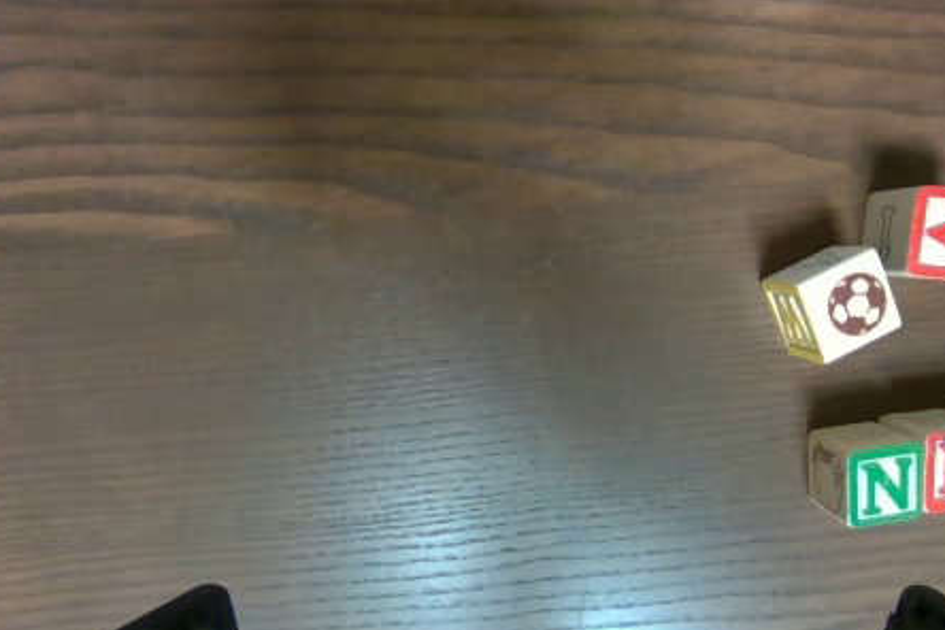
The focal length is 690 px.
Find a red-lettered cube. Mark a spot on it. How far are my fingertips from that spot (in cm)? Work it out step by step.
Where the fingertips would meet: pixel (549, 627), depth: about 9.5 cm
Red-lettered cube: pixel (926, 222), depth: about 23.0 cm
Forward = object depth - fingertip depth = 23.0 - 9.5 = 13.5 cm
Right of the fingertips: about 12.5 cm
Down from the fingertips: about -8.7 cm
Straight-line distance = sqrt(forward^2 + right^2 + down^2) = sqrt(13.5^2 + 12.5^2 + (-8.7)^2) = 20.4 cm
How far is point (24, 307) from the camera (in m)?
0.228
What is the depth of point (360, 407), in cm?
24.8
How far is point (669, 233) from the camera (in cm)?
25.0
